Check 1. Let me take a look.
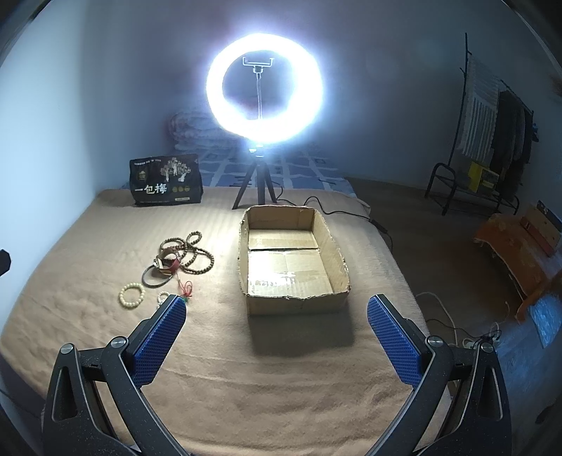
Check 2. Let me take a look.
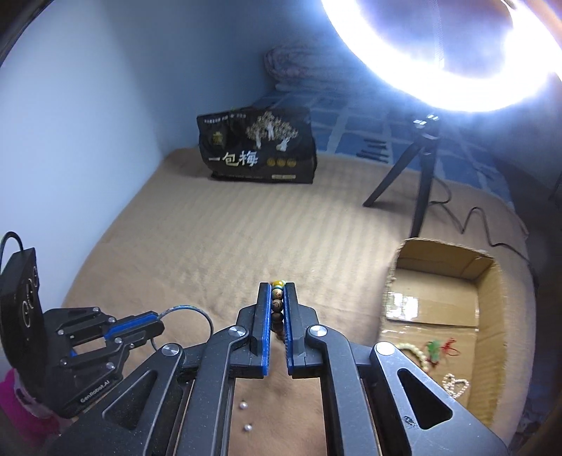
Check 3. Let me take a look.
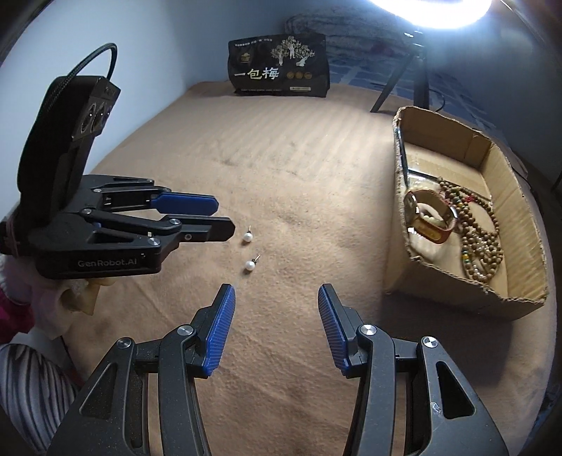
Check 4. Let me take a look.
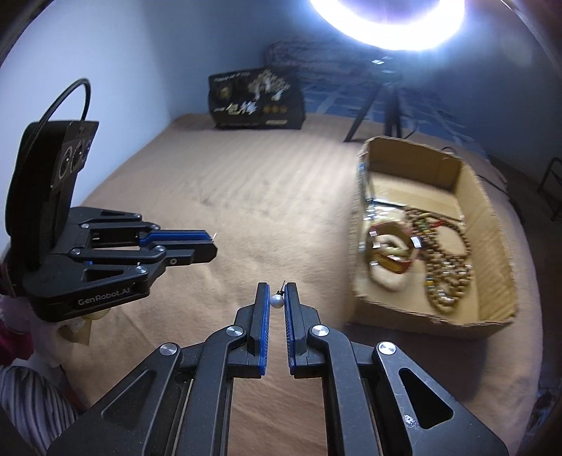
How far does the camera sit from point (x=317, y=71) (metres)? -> 0.855 m
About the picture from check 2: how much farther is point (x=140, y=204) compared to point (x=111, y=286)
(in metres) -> 0.147 m
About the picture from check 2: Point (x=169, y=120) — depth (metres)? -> 0.542 m
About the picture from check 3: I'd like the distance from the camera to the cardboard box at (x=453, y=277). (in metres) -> 0.092 m
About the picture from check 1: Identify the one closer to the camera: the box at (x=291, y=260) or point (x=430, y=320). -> the box at (x=291, y=260)
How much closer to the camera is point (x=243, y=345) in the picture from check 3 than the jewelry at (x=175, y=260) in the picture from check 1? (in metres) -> 0.242 m
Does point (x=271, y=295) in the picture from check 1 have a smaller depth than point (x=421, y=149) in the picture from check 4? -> no
